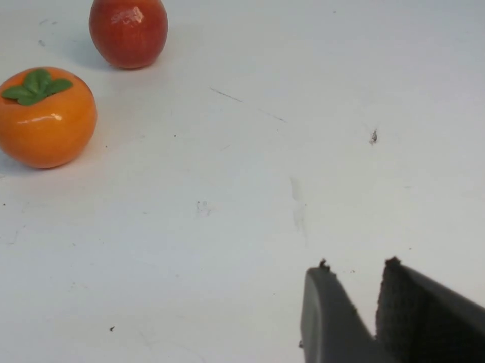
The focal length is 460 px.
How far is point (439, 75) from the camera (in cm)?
42.0
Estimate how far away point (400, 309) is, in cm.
9.5
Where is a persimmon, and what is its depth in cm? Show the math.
Position in the image: (42, 112)
Edges: (15, 160), (69, 72)
Size in pixels = √((69 − 15)² + (160 − 72)²) = 103 px
Physical size ≈ 8.2 cm
Depth = focal length × physical size ÷ size in pixels = 460 × 8.2 ÷ 103 = 36.6 cm
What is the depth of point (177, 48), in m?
0.516
